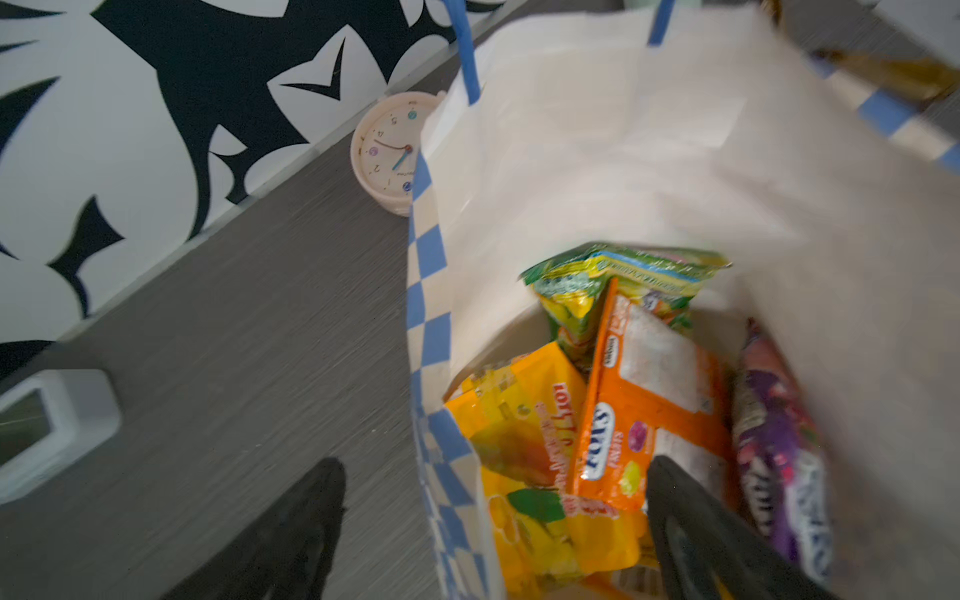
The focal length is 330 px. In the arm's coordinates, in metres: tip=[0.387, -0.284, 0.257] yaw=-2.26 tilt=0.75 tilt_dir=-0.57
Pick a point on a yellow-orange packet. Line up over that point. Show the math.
Yellow-orange packet: pixel (519, 415)
Spot straight below the gripper: (489, 480)
Error right in the picture ≈ 0.005 m
Error up in the picture ≈ 0.005 m
Picture right, in the arm's axes = (cos(yaw), sin(yaw)) = (cos(-2.26), sin(-2.26)) = (-0.636, -0.772)
Picture up, in the arm's axes = (-sin(yaw), cos(yaw)) = (0.772, -0.636)
Move = error right * picture right + error up * picture up = 0.005 * (-0.636, -0.772) + 0.005 * (0.772, -0.636) = (0.001, -0.007) m
Target = tip + move = (0.387, -0.284) + (0.001, -0.007) = (0.388, -0.291) m
Distance to move = sqrt(0.001^2 + (-0.007)^2) = 0.007 m
Lined up before the move (within 0.02 m)? 0.007 < 0.02, so yes
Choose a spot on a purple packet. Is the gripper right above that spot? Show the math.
Purple packet: pixel (779, 441)
Spot straight below the gripper: (489, 480)
Error right in the picture ≈ 0.145 m
Error up in the picture ≈ -0.003 m
Picture right, in the arm's axes = (cos(yaw), sin(yaw)) = (cos(-2.26), sin(-2.26)) = (-0.636, -0.772)
Picture up, in the arm's axes = (-sin(yaw), cos(yaw)) = (0.772, -0.636)
Move = error right * picture right + error up * picture up = 0.145 * (-0.636, -0.772) + (-0.003) * (0.772, -0.636) = (-0.095, -0.110) m
Target = tip + move = (0.387, -0.284) + (-0.095, -0.110) = (0.292, -0.394) m
Distance to move = sqrt((-0.095)^2 + (-0.110)^2) = 0.145 m
Lined up (within 0.02 m)? 0.145 >= 0.02, so no
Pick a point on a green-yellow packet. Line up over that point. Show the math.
Green-yellow packet: pixel (581, 290)
Spot straight below the gripper: (489, 480)
Error right in the picture ≈ 0.053 m
Error up in the picture ≈ 0.089 m
Picture right, in the arm's axes = (cos(yaw), sin(yaw)) = (cos(-2.26), sin(-2.26)) = (-0.636, -0.772)
Picture up, in the arm's axes = (-sin(yaw), cos(yaw)) = (0.772, -0.636)
Move = error right * picture right + error up * picture up = 0.053 * (-0.636, -0.772) + 0.089 * (0.772, -0.636) = (0.035, -0.098) m
Target = tip + move = (0.387, -0.284) + (0.035, -0.098) = (0.422, -0.382) m
Distance to move = sqrt(0.035^2 + (-0.098)^2) = 0.104 m
Lined up before the move (within 0.02 m)? 0.104 >= 0.02, so no
